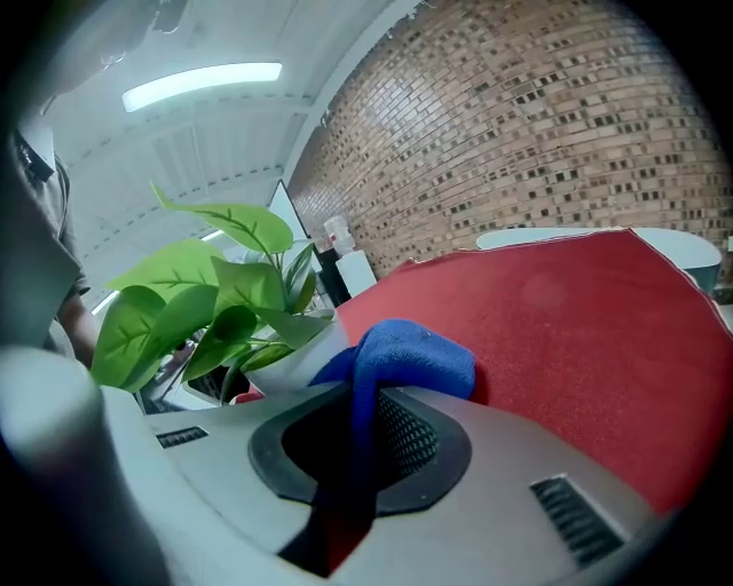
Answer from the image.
So how far away from us is the surface at <418, 183> in this picture (cm)?
138 cm from the camera.
I'm trying to tell which is farther from the camera, the surface at <377, 182> or the surface at <418, 177>.
Looks like the surface at <377, 182>.
farther from camera: the surface at <456, 200> than the surface at <408, 193>? (yes/no)
no
